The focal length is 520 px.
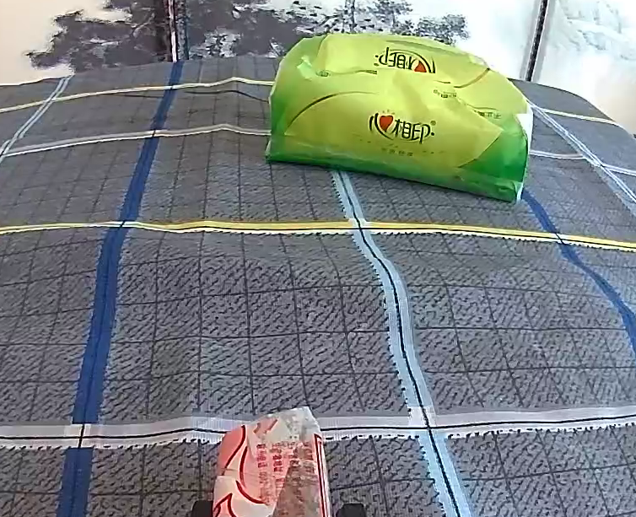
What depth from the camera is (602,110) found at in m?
0.754

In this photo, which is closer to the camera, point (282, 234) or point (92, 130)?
point (282, 234)

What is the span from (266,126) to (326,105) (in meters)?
0.079

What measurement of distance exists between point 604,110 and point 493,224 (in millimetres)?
687

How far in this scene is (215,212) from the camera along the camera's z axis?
0.232 m

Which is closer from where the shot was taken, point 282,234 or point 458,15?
point 282,234

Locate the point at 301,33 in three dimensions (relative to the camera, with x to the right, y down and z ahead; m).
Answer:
(-0.015, -0.283, 0.603)

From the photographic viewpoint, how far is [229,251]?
208mm

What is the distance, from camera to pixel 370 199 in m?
0.253

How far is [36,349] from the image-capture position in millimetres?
159

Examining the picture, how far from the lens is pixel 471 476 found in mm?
134

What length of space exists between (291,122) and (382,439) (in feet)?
0.563

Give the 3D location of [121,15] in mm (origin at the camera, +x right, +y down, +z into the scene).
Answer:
(-217, -300, 537)

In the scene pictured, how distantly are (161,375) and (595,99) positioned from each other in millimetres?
834

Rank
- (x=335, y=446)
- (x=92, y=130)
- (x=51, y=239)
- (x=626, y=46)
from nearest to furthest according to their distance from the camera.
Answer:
(x=335, y=446), (x=51, y=239), (x=92, y=130), (x=626, y=46)

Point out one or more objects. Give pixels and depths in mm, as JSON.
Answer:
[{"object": "green tissue pack", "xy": [400, 110], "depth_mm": 250}]

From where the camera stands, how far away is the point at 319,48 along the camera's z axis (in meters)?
0.269

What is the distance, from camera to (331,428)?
143 mm
